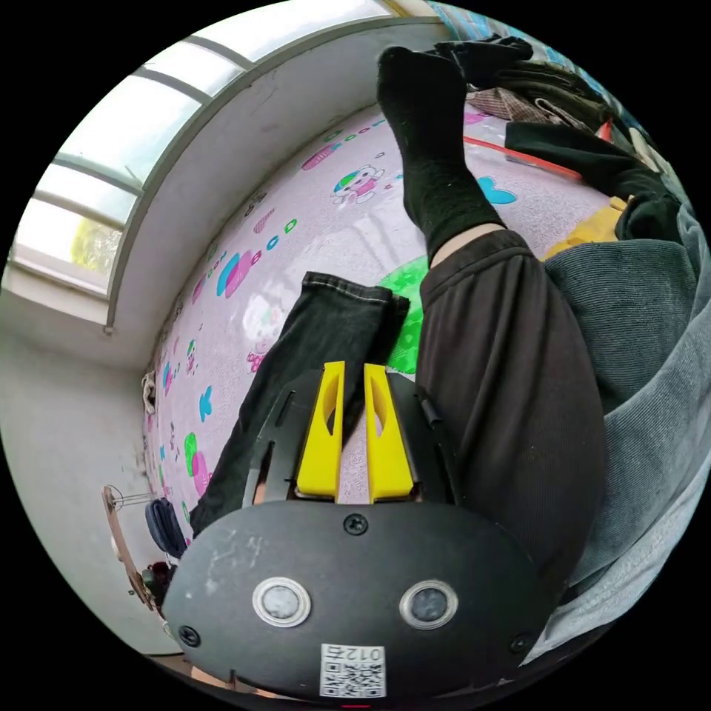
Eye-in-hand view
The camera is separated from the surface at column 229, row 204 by 69 cm.
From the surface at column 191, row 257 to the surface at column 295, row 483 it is 127 cm.
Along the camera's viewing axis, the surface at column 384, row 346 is 22 cm out.
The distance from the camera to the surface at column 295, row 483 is 6 cm.
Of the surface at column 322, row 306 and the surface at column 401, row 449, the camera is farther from the surface at column 322, row 306.
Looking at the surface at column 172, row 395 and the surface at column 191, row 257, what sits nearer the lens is the surface at column 172, row 395.
